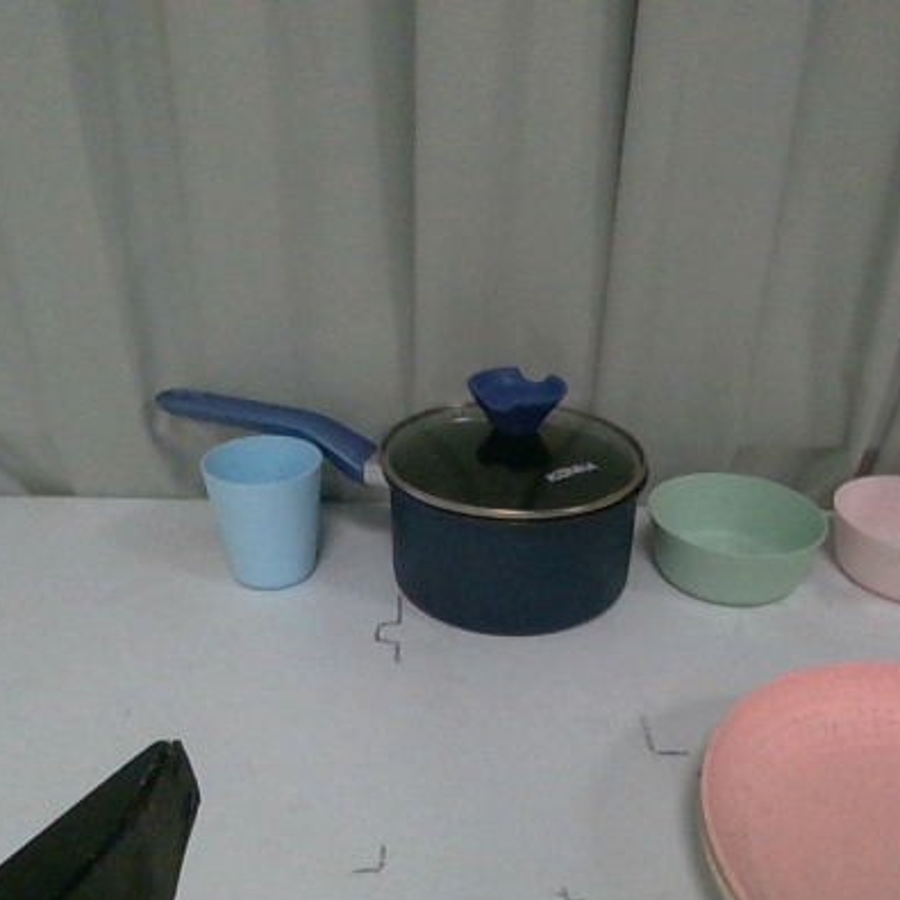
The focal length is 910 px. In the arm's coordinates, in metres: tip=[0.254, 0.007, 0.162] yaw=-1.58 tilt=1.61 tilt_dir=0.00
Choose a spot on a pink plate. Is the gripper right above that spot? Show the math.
Pink plate: at (817, 767)
Spot straight below the gripper: below the image
Offset right in the image: about 0.176 m
Offset up in the image: about 0.269 m
Image right, in the arm's axes = (cos(yaw), sin(yaw)) = (cos(-1.58), sin(-1.58)) = (-0.009, -1.000)
Image up, in the arm's axes = (-sin(yaw), cos(yaw)) = (1.000, -0.009)
Move = offset right * image right + offset up * image up = 0.176 * (-0.009, -1.000) + 0.269 * (1.000, -0.009) = (0.267, -0.178) m
New position = tip + move = (0.254, 0.007) + (0.267, -0.178) = (0.521, -0.171) m
Length of the move = sqrt(0.267^2 + (-0.178)^2) = 0.321 m
Lined up (within 0.02 m)? 0.321 >= 0.02, so no
